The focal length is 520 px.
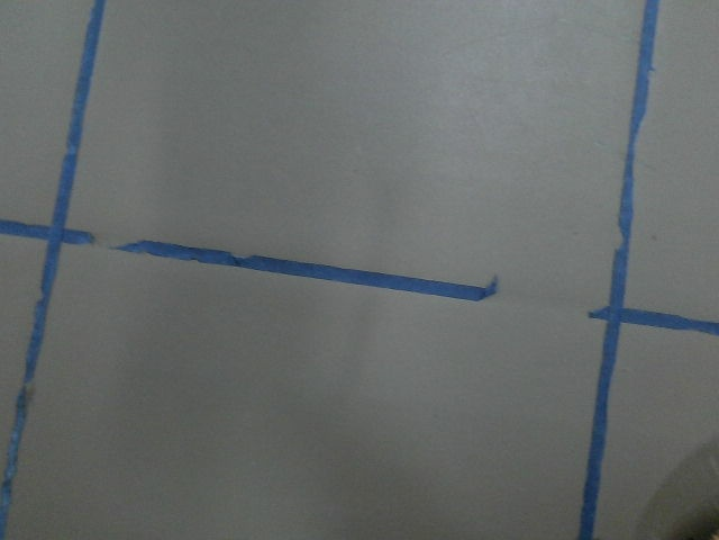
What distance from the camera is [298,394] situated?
35.8cm

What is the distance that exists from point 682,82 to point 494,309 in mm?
212

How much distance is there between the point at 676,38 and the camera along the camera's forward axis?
0.372 metres

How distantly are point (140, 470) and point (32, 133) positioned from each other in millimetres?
250

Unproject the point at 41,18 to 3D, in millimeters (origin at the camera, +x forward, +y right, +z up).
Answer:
(376, -233, 182)

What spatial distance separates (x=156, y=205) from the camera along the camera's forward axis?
36.7cm

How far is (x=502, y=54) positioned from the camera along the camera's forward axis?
372 mm

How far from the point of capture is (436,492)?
35.3 centimetres

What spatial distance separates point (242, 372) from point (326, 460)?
3.28 inches

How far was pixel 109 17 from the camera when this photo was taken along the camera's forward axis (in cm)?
37.6

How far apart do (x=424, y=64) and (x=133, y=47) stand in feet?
0.689

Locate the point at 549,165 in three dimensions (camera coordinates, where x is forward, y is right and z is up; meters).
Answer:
(0.367, 0.134, 0.072)

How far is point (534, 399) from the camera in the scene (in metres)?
0.357

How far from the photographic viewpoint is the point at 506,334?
0.359m

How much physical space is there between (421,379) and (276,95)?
22.5 centimetres

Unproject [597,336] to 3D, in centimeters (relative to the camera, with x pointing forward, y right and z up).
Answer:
(35.9, 16.3, -4.7)

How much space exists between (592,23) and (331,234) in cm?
24.2

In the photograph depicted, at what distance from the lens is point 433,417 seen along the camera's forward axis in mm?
356
